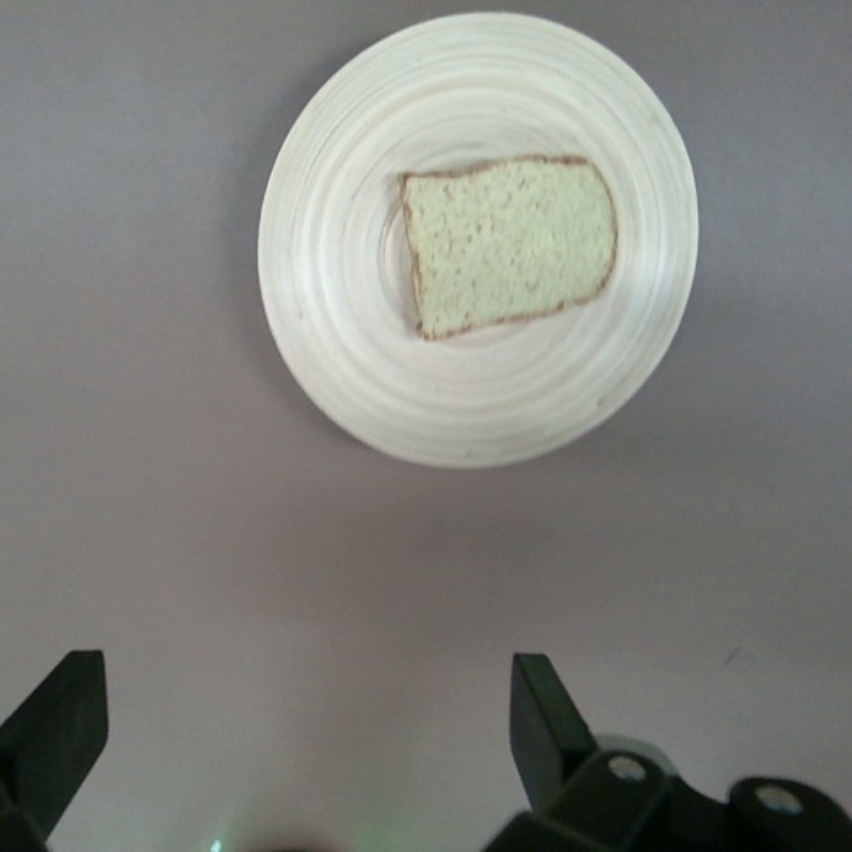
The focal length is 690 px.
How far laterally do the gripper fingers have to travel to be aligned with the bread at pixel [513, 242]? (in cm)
12.3 right
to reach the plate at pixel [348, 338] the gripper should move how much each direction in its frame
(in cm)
0.7 right, 10.2 up, 35.3 forward
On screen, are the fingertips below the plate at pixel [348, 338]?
yes
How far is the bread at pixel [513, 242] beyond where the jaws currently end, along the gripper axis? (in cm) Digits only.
33.3
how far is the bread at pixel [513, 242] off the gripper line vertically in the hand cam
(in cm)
16.8 up
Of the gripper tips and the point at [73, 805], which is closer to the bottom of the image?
the point at [73, 805]
